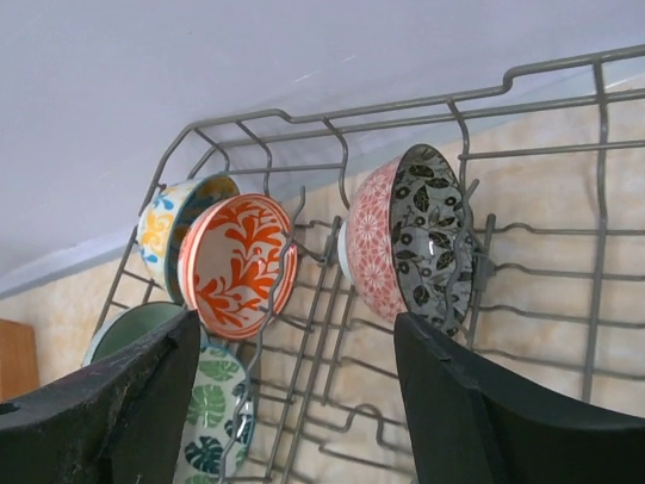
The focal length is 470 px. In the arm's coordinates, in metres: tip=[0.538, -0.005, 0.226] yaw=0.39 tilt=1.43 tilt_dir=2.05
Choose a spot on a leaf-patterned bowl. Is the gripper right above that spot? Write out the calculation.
Leaf-patterned bowl: at (221, 376)
Going straight down, the gripper lands at: (469, 422)
Offset right in the image ≈ -0.173 m
Offset up in the image ≈ 0.046 m
Image right, in the arm's axes = (cos(yaw), sin(yaw)) = (cos(0.39), sin(0.39)) = (0.925, 0.380)
Image up, in the arm's axes = (-sin(yaw), cos(yaw)) = (-0.380, 0.925)
Move = offset right × image right + offset up × image up = -0.173 × (0.925, 0.380) + 0.046 × (-0.380, 0.925) = (-0.178, -0.023) m
Target = tip + move = (0.538, -0.005) + (-0.178, -0.023) = (0.360, -0.028) m
Distance to move = √((-0.178)² + (-0.023)²) = 0.179 m
Lined up (within 0.02 m)? 0.179 ≥ 0.02, so no
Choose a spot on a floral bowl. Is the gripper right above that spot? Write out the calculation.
Floral bowl: at (168, 217)
Going straight down, the gripper lands at: (469, 422)
Offset right in the image ≈ -0.172 m
Offset up in the image ≈ 0.151 m
Image right, in the arm's axes = (cos(yaw), sin(yaw)) = (cos(0.39), sin(0.39)) = (0.925, 0.380)
Image up, in the arm's axes = (-sin(yaw), cos(yaw)) = (-0.380, 0.925)
Move = offset right × image right + offset up × image up = -0.172 × (0.925, 0.380) + 0.151 × (-0.380, 0.925) = (-0.216, 0.074) m
Target = tip + move = (0.538, -0.005) + (-0.216, 0.074) = (0.322, 0.069) m
Distance to move = √((-0.216)² + 0.074²) = 0.228 m
Lined up (within 0.02 m)? 0.228 ≥ 0.02, so no
